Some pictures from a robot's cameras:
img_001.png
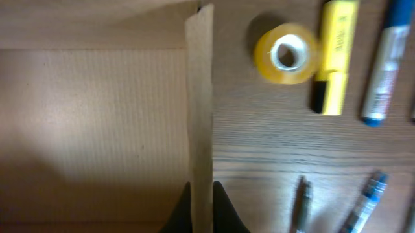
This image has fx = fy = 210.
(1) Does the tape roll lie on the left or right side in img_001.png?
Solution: Right.
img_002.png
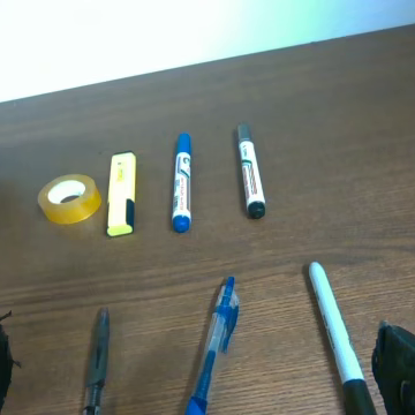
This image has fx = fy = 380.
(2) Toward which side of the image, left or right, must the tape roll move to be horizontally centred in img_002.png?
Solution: Right.
